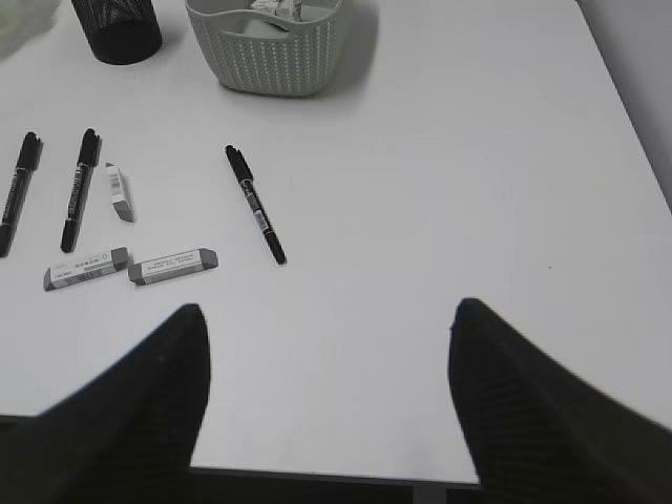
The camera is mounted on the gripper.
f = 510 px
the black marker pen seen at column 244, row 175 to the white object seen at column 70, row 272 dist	16 centimetres
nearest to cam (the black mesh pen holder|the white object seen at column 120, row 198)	the white object
